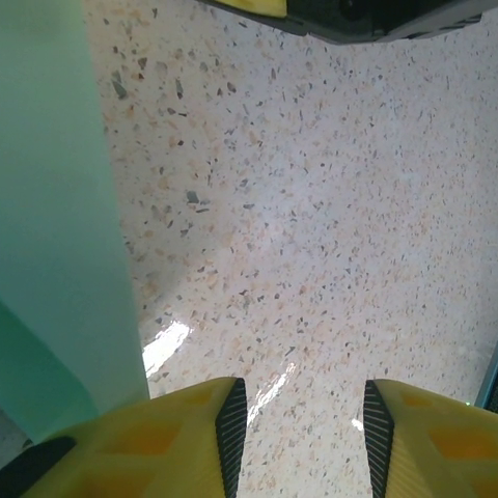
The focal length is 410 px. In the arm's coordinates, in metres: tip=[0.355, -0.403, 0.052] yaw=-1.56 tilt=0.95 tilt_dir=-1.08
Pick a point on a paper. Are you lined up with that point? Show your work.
Paper: at (30, 208)
Spot straight below the gripper: (202, 358)
Offset right in the image: about -0.043 m
Offset up in the image: about 0.042 m
Image right, in the arm's axes = (cos(yaw), sin(yaw)) = (cos(-1.56), sin(-1.56)) = (0.011, -1.000)
Image up, in the arm's axes = (-sin(yaw), cos(yaw)) = (1.000, 0.011)
Move = offset right * image right + offset up * image up = -0.043 * (0.011, -1.000) + 0.042 * (1.000, 0.011) = (0.042, 0.043) m
Target = tip + move = (0.355, -0.403) + (0.042, 0.043) = (0.397, -0.360) m
Length of the move = sqrt(0.042^2 + 0.043^2) = 0.060 m
Lined up (within 0.02 m)? 0.060 >= 0.02, so no
